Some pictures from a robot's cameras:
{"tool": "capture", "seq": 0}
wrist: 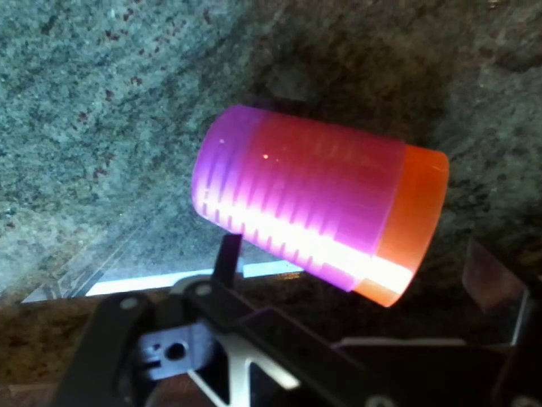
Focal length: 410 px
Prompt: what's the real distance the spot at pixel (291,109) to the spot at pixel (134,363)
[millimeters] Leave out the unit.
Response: 161

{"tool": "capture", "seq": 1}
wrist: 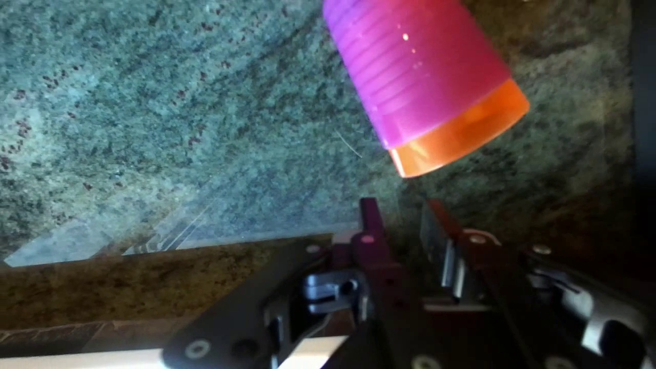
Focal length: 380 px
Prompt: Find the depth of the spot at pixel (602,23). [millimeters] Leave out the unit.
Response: 220

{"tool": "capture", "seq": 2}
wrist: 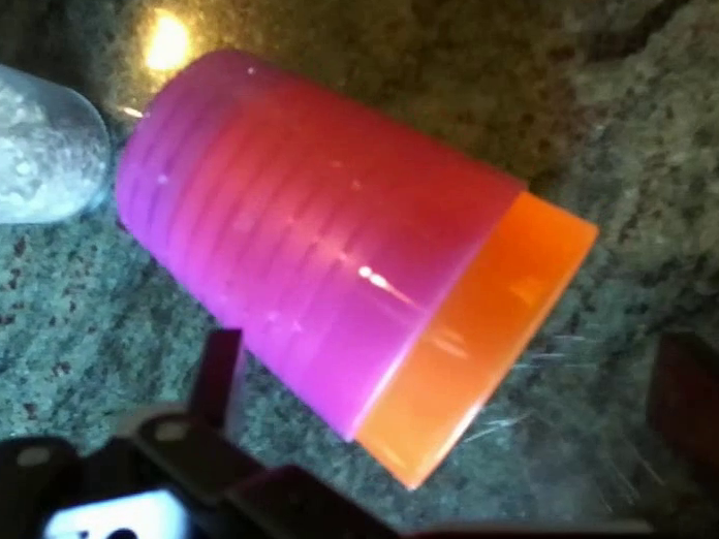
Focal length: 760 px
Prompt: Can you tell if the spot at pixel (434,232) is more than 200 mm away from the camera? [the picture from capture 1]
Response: no

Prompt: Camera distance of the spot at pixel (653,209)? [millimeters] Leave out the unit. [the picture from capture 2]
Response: 221

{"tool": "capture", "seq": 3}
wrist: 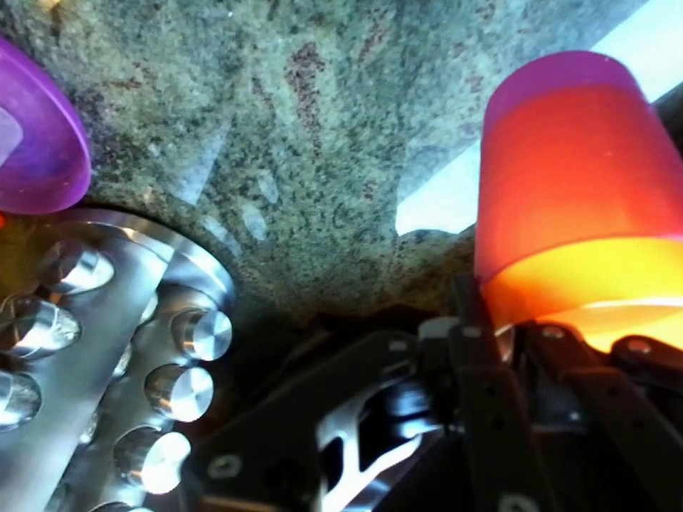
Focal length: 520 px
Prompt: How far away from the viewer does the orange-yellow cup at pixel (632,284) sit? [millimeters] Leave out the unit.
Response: 125

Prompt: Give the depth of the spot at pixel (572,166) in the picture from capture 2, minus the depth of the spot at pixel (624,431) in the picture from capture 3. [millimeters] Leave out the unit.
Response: 139

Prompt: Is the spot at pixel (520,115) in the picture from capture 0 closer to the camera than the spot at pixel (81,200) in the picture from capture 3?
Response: yes

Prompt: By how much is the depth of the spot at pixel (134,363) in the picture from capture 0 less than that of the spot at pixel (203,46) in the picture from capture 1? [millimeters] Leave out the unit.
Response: 150

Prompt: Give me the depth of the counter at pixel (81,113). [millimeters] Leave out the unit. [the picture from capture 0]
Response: 234

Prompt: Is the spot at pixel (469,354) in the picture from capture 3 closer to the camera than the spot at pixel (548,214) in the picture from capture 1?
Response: yes

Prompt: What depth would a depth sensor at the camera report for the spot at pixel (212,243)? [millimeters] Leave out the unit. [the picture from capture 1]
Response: 297

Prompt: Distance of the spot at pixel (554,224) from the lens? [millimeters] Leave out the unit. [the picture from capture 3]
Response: 140

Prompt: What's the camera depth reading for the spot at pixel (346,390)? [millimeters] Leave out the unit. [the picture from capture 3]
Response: 104

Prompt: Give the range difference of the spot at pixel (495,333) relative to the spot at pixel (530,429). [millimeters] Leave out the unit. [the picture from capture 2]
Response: -81

